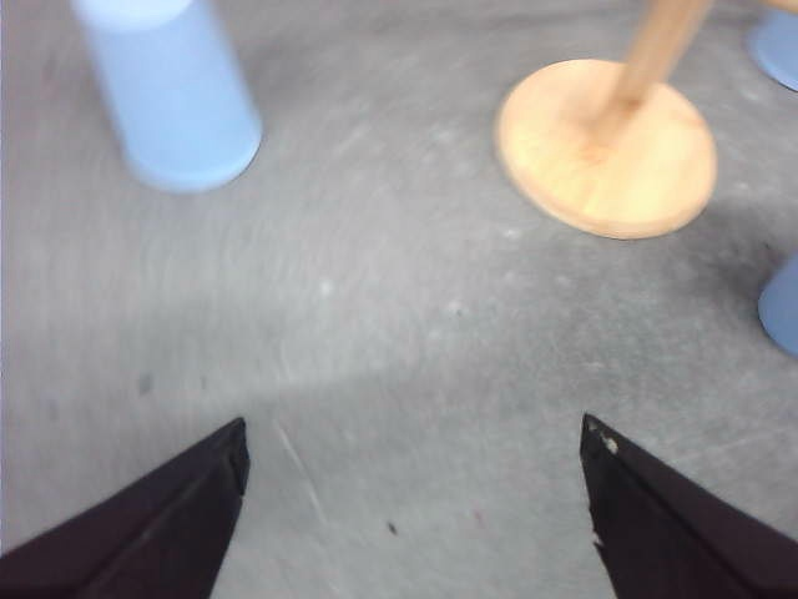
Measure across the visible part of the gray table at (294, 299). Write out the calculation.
Real span ≈ 44.4 cm
Endpoints: (9, 299), (756, 299)
Span in the image = 756 - 9 = 747 px
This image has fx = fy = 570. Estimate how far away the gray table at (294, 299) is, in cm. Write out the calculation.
Distance from the camera = focal length * real span / span in the image = 570 * 44.4 / 747 = 33.9 cm
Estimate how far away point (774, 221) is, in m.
0.393
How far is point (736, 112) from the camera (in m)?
0.436
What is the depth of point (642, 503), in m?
0.097
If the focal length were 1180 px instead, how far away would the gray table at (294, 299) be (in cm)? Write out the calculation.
Distance from the camera = focal length * real span / span in the image = 1180 * 44.4 / 747 = 70.1 cm
